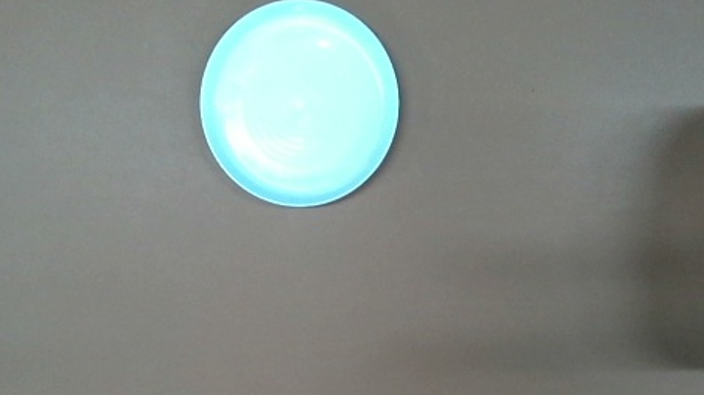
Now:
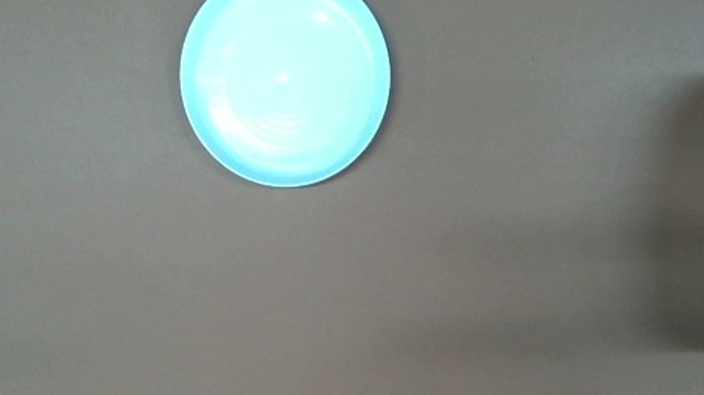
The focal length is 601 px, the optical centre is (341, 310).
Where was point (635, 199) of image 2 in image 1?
[629, 224]
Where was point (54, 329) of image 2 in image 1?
[71, 339]
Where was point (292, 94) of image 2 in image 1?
[306, 120]
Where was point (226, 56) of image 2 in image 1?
[244, 83]
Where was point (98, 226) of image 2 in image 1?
[116, 240]
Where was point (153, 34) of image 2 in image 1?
[175, 61]
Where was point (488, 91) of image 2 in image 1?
[491, 120]
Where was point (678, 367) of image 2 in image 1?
[669, 385]
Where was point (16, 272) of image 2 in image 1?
[36, 283]
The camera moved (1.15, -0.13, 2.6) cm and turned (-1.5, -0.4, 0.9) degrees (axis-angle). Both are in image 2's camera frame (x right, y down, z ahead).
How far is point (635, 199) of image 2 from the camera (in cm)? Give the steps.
Same point in image 1: (629, 224)
Lens distortion: small
With the camera's turn undone = (629, 224) rotated by (1.5, 0.4, -0.9) degrees = (634, 203)
Shift in y = 203 − 199 = 4 px, too small to triangulate
Depth by eye ≈ 55.1 cm
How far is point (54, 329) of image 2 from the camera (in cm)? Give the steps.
Same point in image 1: (71, 339)
Lens distortion: small
With the camera's turn undone = (71, 339) rotated by (1.5, 0.4, -0.9) degrees = (77, 327)
Shift in x = 77 − 54 = 23 px
Pixels from centre = 77 − 341 = -264 px
Depth = (focal length × move right − pixels from centre × move ahead) / shift = (601 × 1.15 − (-264) × 2.6) / 23 = (691.15 − (-686.4)) / 23 = 1377.55 / 23 = 59.9 cm
